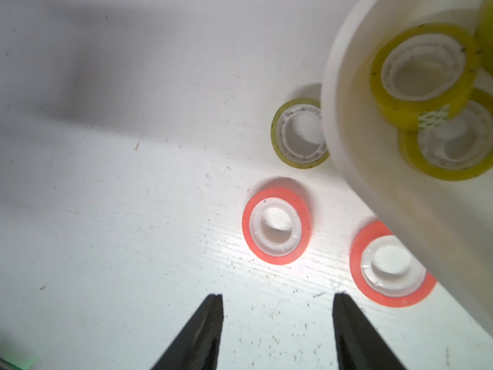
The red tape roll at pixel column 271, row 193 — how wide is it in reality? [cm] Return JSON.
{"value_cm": 5}
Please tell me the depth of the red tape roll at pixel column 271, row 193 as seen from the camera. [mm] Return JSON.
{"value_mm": 171}
